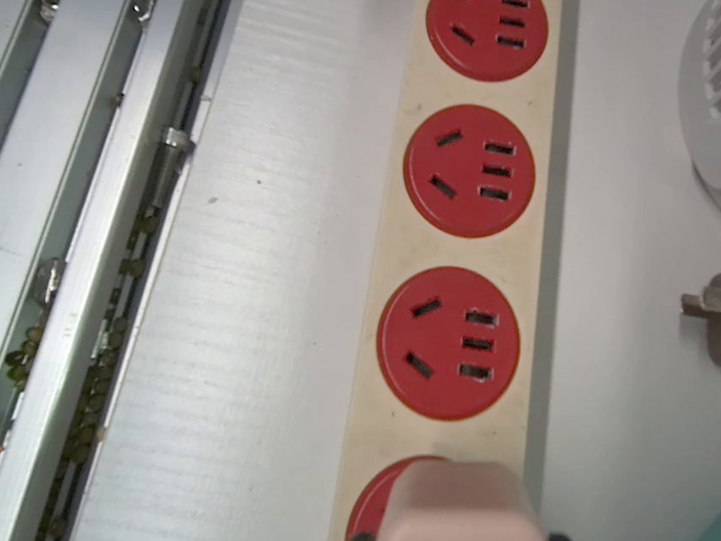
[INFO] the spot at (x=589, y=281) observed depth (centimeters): 17.6
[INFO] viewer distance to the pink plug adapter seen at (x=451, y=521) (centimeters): 7.5
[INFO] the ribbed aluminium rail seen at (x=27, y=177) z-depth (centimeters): 19.6
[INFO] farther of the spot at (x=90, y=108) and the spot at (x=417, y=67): spot at (x=90, y=108)
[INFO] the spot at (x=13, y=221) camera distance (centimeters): 19.3
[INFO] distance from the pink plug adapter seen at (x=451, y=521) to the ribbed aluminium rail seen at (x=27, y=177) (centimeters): 17.5
